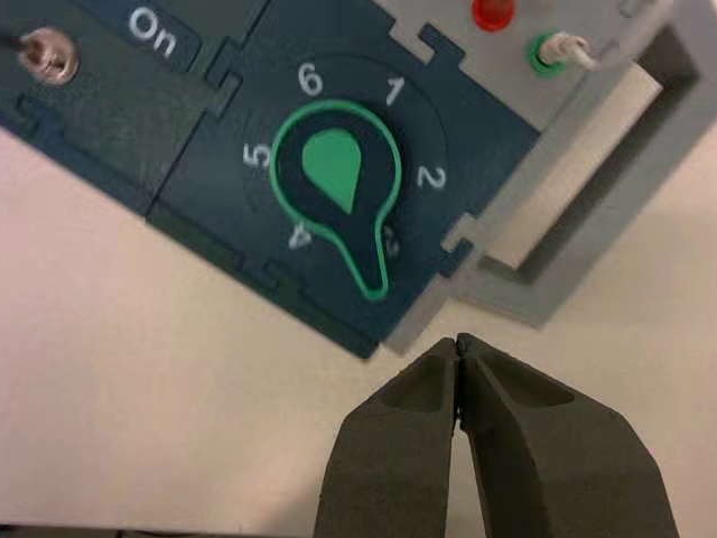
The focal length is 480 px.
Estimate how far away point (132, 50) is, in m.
0.157
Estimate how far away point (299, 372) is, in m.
0.285
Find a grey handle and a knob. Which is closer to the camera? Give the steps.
Grey handle: pixel (618, 168), depth ≈ 17.4 cm
Knob: pixel (332, 168), depth ≈ 14.7 cm
Depths: 14.7 < 17.4
Closer to the camera: knob
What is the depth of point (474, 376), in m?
0.112
